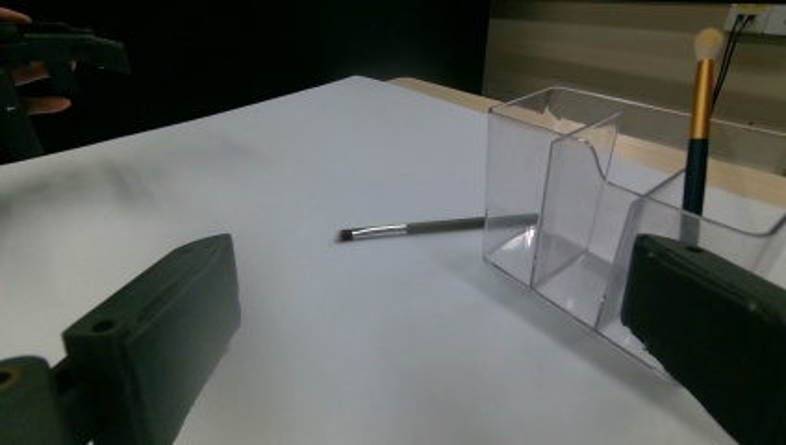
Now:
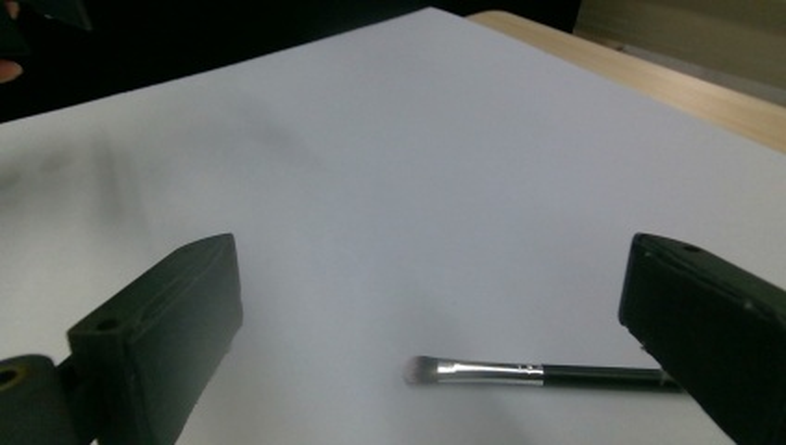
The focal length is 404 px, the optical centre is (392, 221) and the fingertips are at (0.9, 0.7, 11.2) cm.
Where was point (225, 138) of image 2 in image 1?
[209, 159]
